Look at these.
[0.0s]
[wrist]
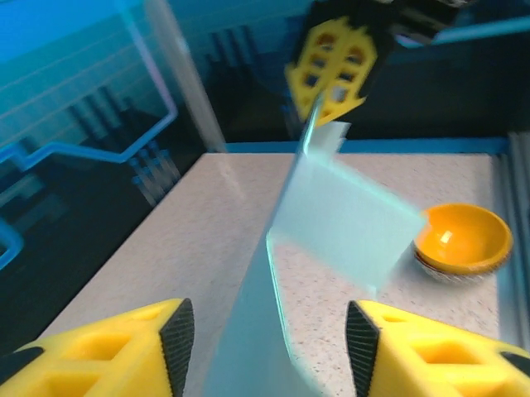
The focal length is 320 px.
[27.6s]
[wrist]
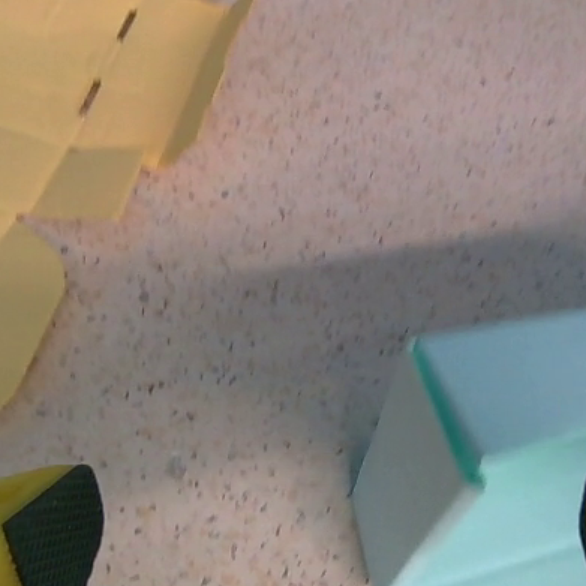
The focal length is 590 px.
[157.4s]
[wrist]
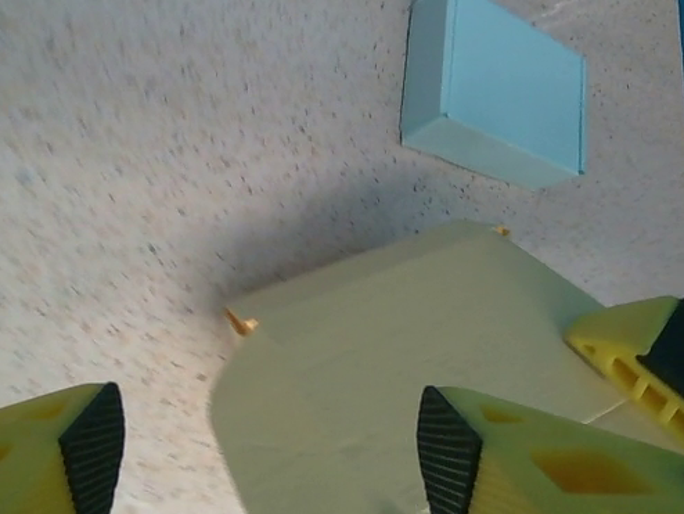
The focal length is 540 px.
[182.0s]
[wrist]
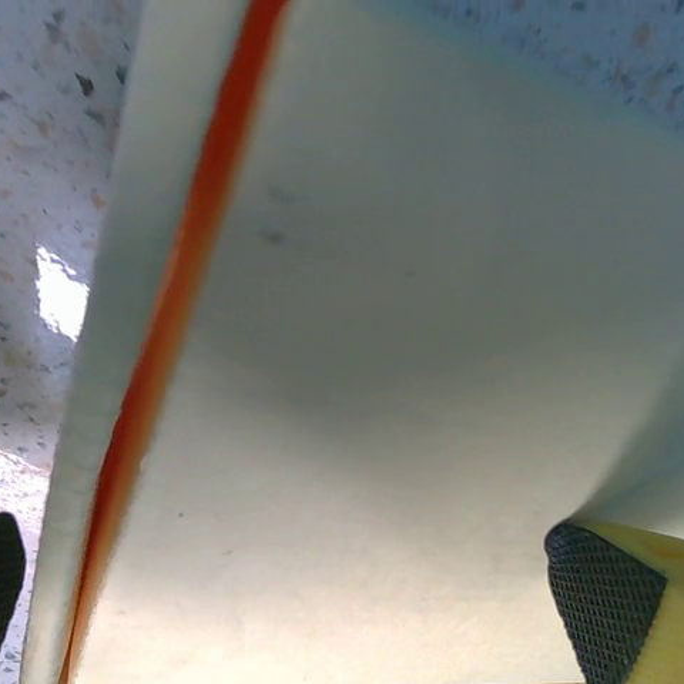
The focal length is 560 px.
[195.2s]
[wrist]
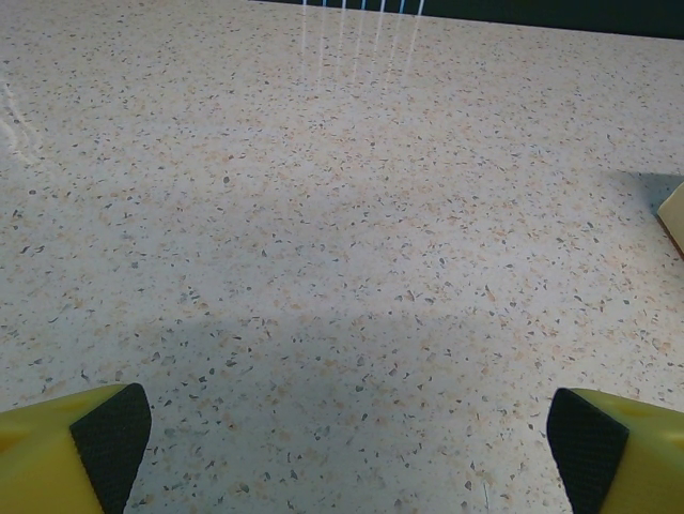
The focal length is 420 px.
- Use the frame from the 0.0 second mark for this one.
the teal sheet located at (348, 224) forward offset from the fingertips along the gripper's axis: 2.4 cm
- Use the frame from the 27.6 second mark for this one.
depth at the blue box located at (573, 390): 14.8 cm
